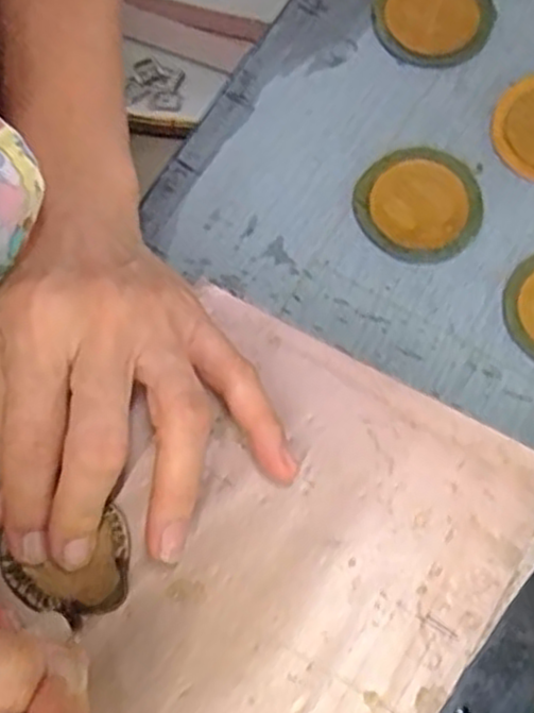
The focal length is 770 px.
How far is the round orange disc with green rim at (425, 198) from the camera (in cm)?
36.5
